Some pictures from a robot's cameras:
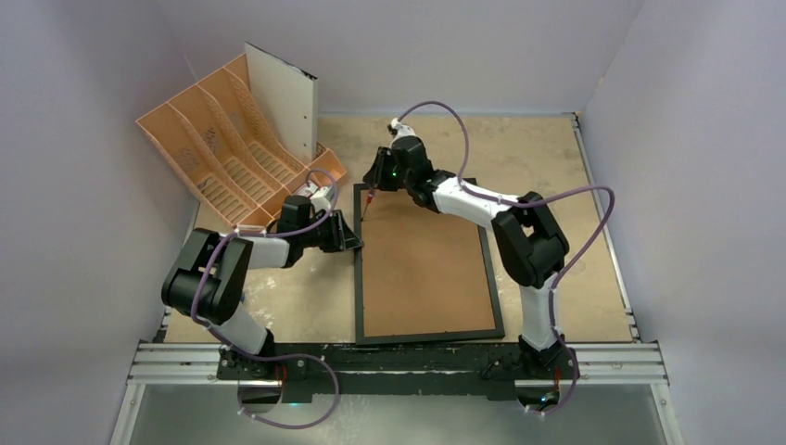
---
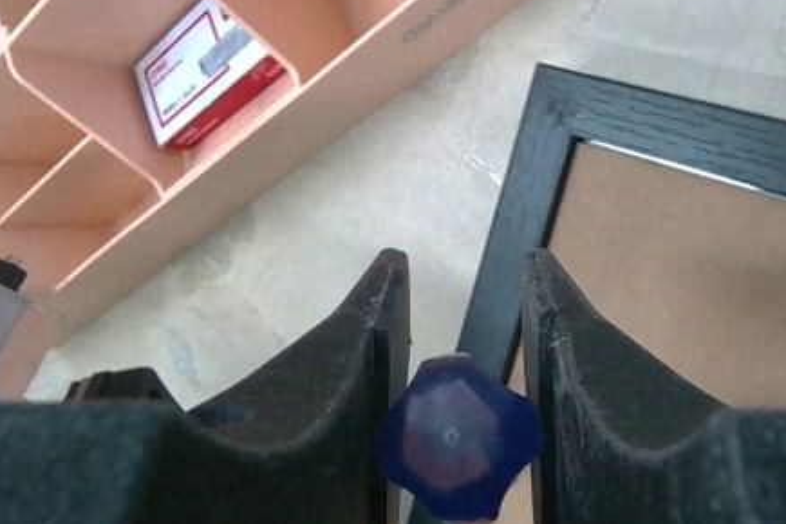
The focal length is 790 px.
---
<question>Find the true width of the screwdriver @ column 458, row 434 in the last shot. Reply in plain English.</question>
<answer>Looks like 1.8 cm.</answer>
